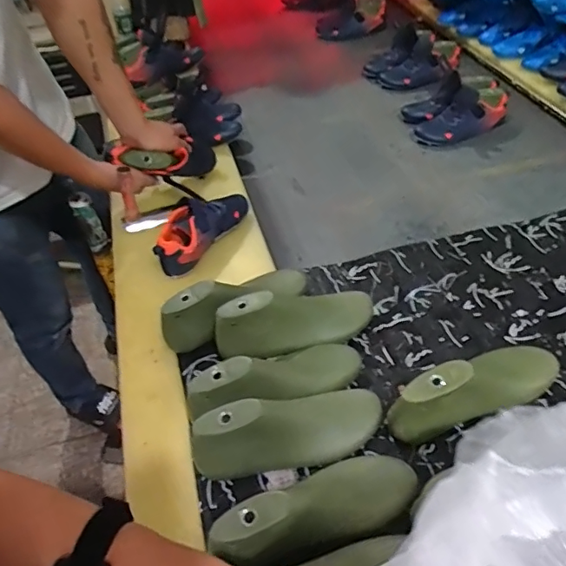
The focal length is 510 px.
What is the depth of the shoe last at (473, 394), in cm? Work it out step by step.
Opposite edges: (386, 421), (556, 358)
Physical span ≈ 21.5 cm
Apparent span = √((556 − 386)² + (421 − 358)²) = 181 px
Distance = focal length × physical span / apparent span = 510 × 21.5 / 181 = 60.6 cm
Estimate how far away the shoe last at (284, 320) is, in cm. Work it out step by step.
Opposite edges: (215, 323), (371, 319)
Physical span ≈ 21.2 cm
Apparent span = √((371 − 215)² + (323 − 319)²) = 156 px
Distance = focal length × physical span / apparent span = 510 × 21.2 / 156 = 69.3 cm
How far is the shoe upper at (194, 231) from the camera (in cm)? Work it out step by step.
Opposite edges: (162, 271), (241, 195)
Physical span ≈ 18.7 cm
Apparent span = √((241 − 162)² + (271 − 195)²) = 110 px
Distance = focal length × physical span / apparent span = 510 × 18.7 / 110 = 86.7 cm
